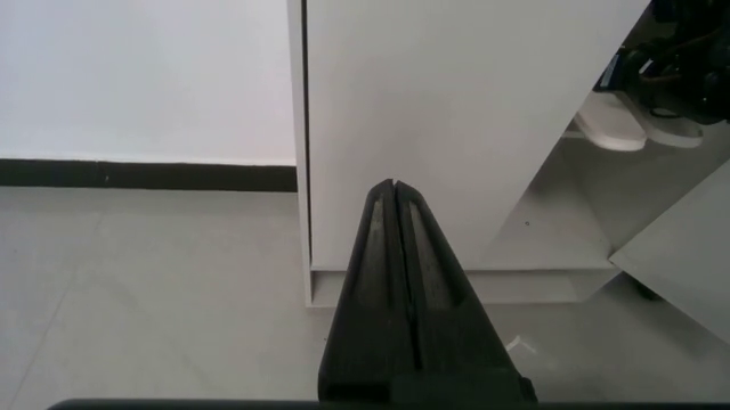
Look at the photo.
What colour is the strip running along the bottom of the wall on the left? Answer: The strip along the bottom of the wall is black.
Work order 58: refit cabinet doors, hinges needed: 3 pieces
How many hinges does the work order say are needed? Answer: The work order says 3 hinges are needed.
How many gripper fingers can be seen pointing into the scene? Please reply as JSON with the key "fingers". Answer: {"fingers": 2}
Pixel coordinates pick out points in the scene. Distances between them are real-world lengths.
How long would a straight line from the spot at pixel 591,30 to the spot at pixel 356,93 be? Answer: 20.7 cm
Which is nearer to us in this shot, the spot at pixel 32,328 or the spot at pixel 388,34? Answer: the spot at pixel 388,34
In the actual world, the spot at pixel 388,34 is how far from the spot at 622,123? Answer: 31.0 cm
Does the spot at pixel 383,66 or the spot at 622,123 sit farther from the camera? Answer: the spot at 622,123
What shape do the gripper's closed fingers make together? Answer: Together they make a tapered shape that narrows to a point at the tip.
